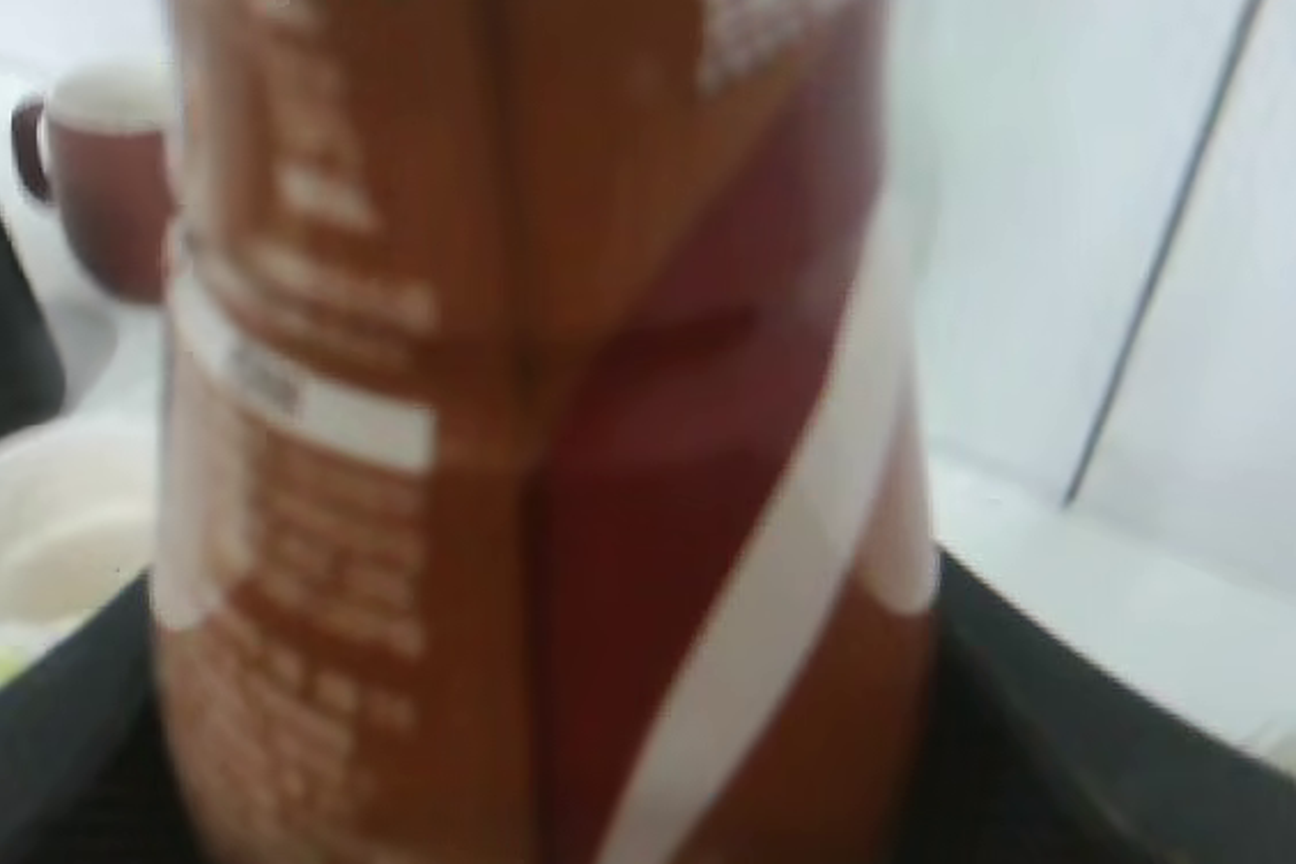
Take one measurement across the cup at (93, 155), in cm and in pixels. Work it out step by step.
Real span: about 10.4 cm
Edges: (93, 67), (93, 276)
Span in pixels = 276 - 67 = 209 px
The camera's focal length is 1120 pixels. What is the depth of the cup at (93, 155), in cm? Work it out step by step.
Depth = focal length * real span / span in pixels = 1120 * 10.4 / 209 = 55.7 cm
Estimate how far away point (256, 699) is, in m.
0.066
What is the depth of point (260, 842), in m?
0.069
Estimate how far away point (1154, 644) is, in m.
0.380
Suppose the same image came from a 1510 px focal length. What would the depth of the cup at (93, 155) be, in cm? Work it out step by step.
Depth = focal length * real span / span in pixels = 1510 * 10.4 / 209 = 75.1 cm
